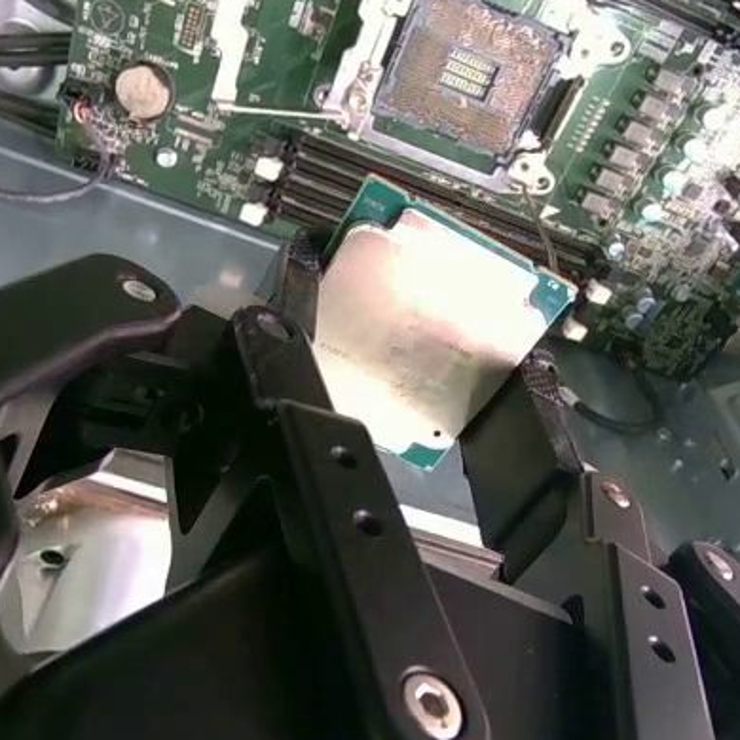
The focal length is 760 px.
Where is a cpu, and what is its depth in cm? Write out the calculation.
Location: (435, 315)
Edge pixels: (336, 252), (498, 387)
Apparent size = sqrt((498 - 336)^2 + (387 - 252)^2) = 211 px
Physical size ≈ 4.3 cm
Depth = focal length * physical size / apparent size = 760 * 4.3 / 211 = 15.5 cm
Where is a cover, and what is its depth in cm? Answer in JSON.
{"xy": [247, 0], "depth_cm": 27.0}
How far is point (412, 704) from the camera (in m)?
0.06
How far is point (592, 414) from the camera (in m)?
0.31
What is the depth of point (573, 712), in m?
0.08
